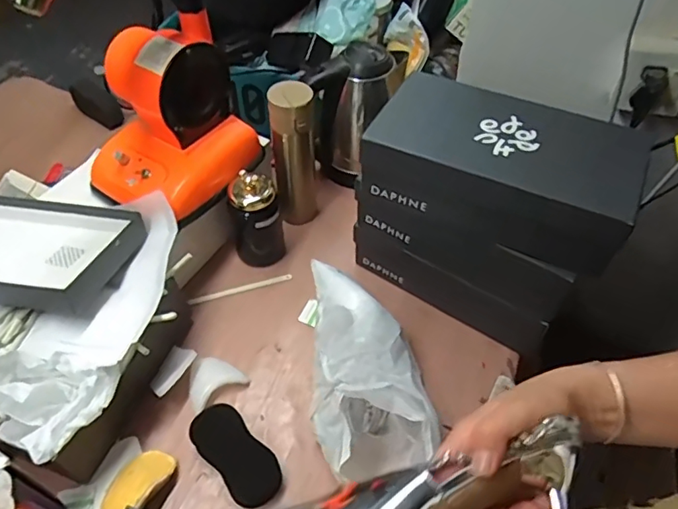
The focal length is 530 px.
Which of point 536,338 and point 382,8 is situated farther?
point 382,8

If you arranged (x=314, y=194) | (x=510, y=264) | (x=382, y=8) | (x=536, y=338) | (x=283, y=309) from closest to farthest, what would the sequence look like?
(x=510, y=264)
(x=536, y=338)
(x=283, y=309)
(x=314, y=194)
(x=382, y=8)

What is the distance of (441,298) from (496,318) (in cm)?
8.5

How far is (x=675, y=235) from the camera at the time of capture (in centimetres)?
94.1

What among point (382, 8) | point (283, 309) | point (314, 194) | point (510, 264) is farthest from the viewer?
point (382, 8)

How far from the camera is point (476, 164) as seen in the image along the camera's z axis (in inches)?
22.28

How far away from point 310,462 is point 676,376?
418 mm

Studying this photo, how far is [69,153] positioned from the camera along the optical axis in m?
1.069

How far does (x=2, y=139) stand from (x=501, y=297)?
95.5 cm

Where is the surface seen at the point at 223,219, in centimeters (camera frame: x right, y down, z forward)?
(-18.0, -5.4, 82.1)

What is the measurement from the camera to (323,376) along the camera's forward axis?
2.112ft

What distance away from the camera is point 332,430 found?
57.9cm

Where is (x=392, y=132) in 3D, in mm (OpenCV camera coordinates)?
(59, -136, 591)

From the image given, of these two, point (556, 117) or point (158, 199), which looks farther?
point (158, 199)

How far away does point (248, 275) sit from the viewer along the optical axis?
2.732 feet

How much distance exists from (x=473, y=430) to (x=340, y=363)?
0.308 metres

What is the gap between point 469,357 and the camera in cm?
74.7

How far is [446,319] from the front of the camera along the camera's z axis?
777 millimetres

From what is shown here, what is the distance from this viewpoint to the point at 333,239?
0.856m

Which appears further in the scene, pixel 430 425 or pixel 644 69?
pixel 644 69

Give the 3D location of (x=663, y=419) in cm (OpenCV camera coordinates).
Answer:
(22.8, 11.5, 37.1)

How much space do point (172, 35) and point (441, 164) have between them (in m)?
0.396

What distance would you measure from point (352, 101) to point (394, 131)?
0.289 meters
